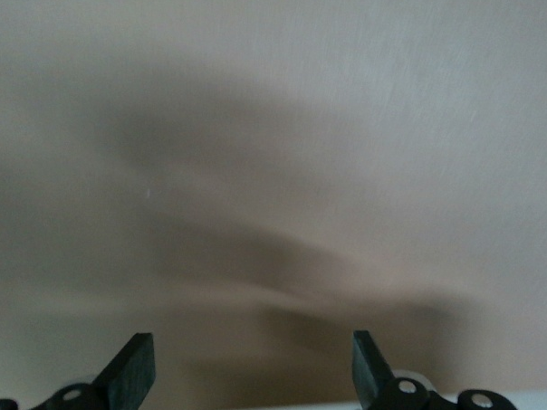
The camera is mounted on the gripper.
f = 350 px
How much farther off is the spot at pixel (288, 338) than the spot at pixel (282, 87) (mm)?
50 mm.
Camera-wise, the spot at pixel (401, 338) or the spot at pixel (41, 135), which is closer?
The spot at pixel (41, 135).
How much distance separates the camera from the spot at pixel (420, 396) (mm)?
100 mm.
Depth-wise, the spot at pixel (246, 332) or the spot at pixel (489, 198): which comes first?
The spot at pixel (489, 198).
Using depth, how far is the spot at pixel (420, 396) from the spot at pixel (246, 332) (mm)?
142 mm.
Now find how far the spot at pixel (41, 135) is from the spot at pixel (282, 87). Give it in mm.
132 mm.
